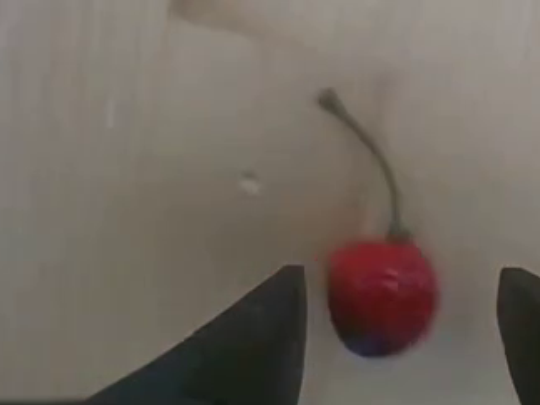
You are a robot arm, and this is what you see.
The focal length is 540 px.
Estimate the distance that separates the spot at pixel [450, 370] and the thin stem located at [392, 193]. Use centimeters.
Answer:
4.3 centimeters
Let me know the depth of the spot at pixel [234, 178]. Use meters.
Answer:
0.114 meters
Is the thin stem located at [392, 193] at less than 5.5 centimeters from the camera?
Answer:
no
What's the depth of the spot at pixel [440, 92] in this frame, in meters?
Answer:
0.107 meters
